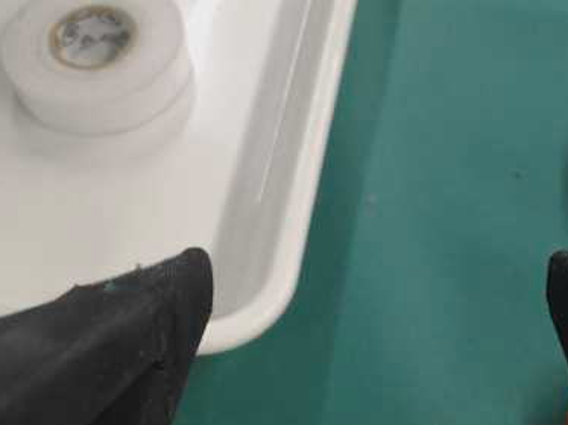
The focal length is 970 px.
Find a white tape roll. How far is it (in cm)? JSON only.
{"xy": [94, 52], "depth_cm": 41.1}
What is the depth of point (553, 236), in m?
0.39
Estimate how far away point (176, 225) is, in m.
0.39
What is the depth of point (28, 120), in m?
0.41
